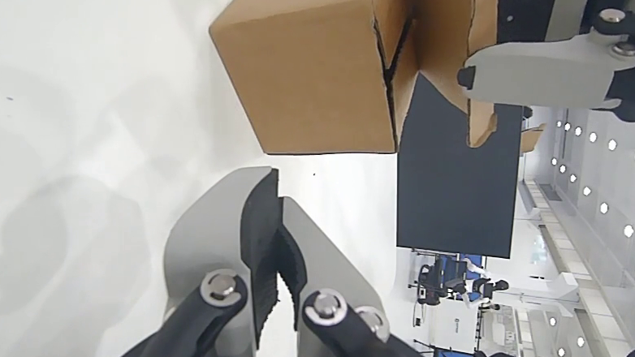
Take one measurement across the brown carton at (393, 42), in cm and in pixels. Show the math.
Physical span ~ 12.7 cm
Edge pixels: (216, 46), (495, 41)
Span in pixels = sqrt((495 - 216)**2 + (46 - 41)**2) = 279 px
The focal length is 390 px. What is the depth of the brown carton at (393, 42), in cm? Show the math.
Depth = focal length * physical span / span in pixels = 390 * 12.7 / 279 = 17.8 cm
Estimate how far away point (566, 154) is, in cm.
666.6
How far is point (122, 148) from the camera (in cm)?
15.0
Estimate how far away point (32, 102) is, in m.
0.119
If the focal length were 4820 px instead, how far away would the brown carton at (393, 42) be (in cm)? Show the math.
Depth = focal length * physical span / span in pixels = 4820 * 12.7 / 279 = 219.4 cm
